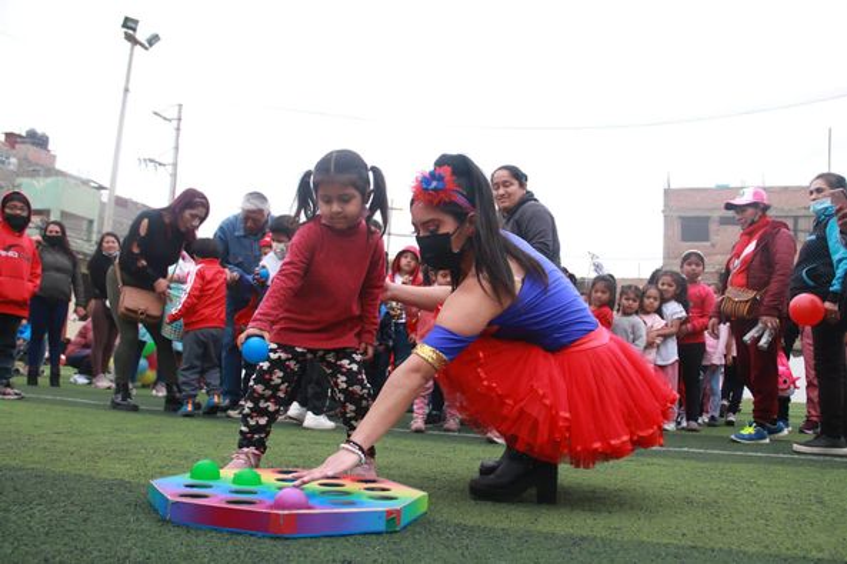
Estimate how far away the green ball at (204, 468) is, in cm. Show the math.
Edges: (189, 470), (220, 470)
Real size ≈ 9.8 cm
Size in pixels = 220 − 189 = 31 px
Focal length ≈ 770 px
Distance = focal length × real size ÷ size in pixels = 770 × 9.8 ÷ 31 = 243.4 cm
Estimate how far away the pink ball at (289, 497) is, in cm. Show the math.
Edges: (273, 500), (308, 500)
Real size ≈ 9.5 cm
Size in pixels = 308 − 273 = 35 px
Distance = focal length × real size ÷ size in pixels = 770 × 9.5 ÷ 35 = 209.0 cm
